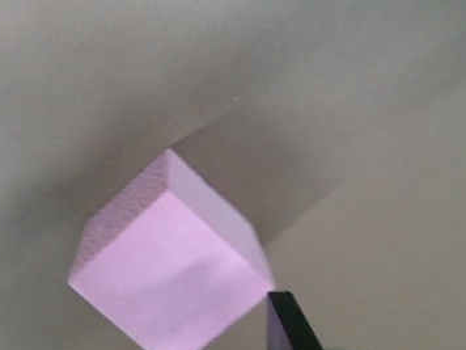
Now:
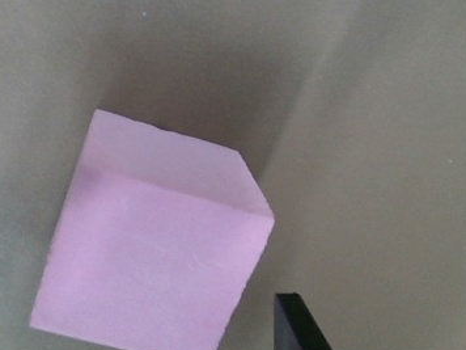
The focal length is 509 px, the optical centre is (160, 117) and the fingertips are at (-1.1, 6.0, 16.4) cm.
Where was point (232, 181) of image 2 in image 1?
[248, 245]
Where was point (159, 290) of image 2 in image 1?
[171, 300]
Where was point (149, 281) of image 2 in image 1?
[169, 290]
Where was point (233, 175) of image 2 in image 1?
[249, 241]
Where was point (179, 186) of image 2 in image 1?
[220, 233]
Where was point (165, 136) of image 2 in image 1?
[212, 193]
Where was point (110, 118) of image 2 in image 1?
[179, 161]
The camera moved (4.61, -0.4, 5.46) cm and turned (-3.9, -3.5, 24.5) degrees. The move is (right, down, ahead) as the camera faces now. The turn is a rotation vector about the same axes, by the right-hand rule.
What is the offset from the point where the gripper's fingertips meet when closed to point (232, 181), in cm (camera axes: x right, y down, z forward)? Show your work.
Same point in image 1: (248, 245)
Lens distortion: small
With the camera's turn undone = (248, 245) rotated by (3.9, 3.5, -24.5) degrees = (317, 157)
Shift in x = 317 - 232 = 85 px
Pixels from centre = 317 - 160 = 157 px
Depth = (focal length * move right - pixels from centre * move ahead) / shift = (509 * 4.61 - 157 * 5.46) / 85 = (2346.49 - 857.22) / 85 = 1489.27 / 85 = 17.5 cm
Right of the camera = (x - centre x) * depth / focal length = (232 - 160) * 17.5 / 509 = 2.5 cm
Down from the camera = (y - centre y) * depth / focal length = (181 - 117) * 17.5 / 509 = 2.2 cm
From the fingertips = (right, down, depth) - fingertips = (2.5, 2.2, 17.5) - (-1.1, 6.0, 16.4) = (3.6, -3.8, 1.1) cm
Would the fingertips close on that exact spot? no
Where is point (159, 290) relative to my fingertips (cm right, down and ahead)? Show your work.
Same point in image 1: (171, 300)
Lens distortion: small
With the camera's turn undone = (171, 300) rotated by (3.9, 3.5, -24.5) degrees = (268, 237)
Shift in x = 268 - 159 = 109 px
Pixels from centre = 268 - 160 = 108 px
Depth = (focal length * move right - pixels from centre * move ahead) / shift = (509 * 4.61 - 108 * 5.46) / 109 = (2346.49 - 589.68) / 109 = 1756.81 / 109 = 16.1 cm
Right of the camera = (x - centre x) * depth / focal length = (159 - 160) * 16.1 / 509 = 0.0 cm
Down from the camera = (y - centre y) * depth / focal length = (290 - 117) * 16.1 / 509 = 5.5 cm
From the fingertips = (right, down, depth) - fingertips = (0.0, 5.5, 16.1) - (-1.1, 6.0, 16.4) = (1.1, -0.5, -0.3) cm
Would the fingertips close on that exact spot? yes
